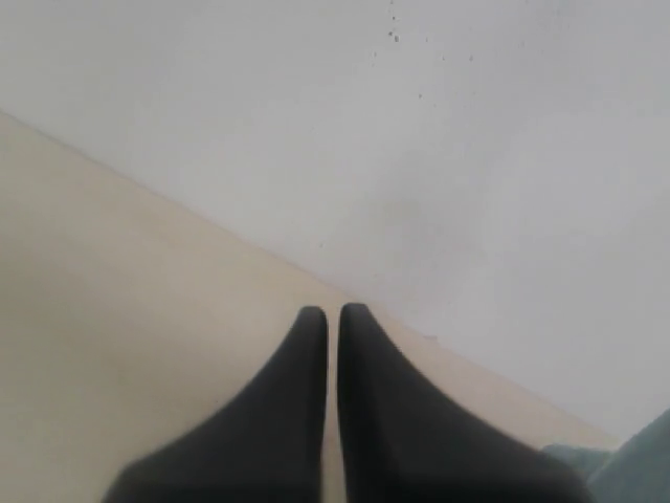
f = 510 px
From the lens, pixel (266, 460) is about 5.7 cm away.
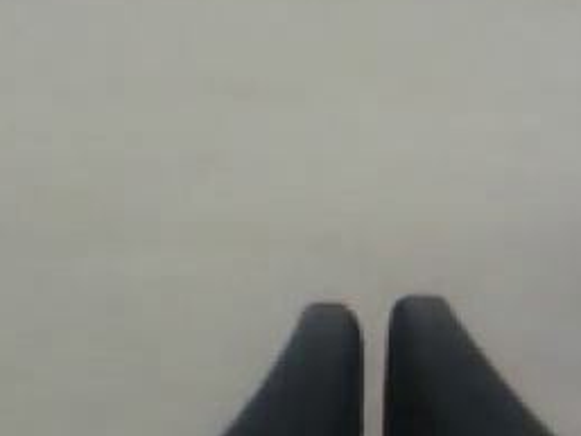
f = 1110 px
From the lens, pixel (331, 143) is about 47.3 cm away.
